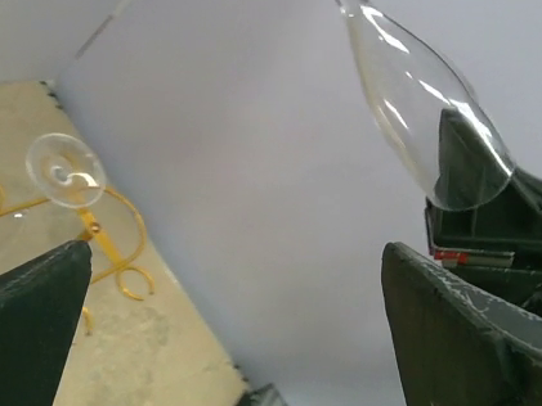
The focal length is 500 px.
- Depth-wise, the surface at (381, 255) or the surface at (70, 297): which comes first?
= surface at (70, 297)
- Compared to the surface at (537, 52), how much farther from the lens is the surface at (322, 212), in inches? Leave out the unit.
= 7.6
- is the surface at (451, 352) further away than 1.6 inches from cam
(yes/no)
= yes
- the surface at (153, 76) further than 64 inches from cam
(yes/no)
= no
- What's the z-distance of the surface at (252, 285) from the camera, in inches? Leave out the unit.
= 36.9
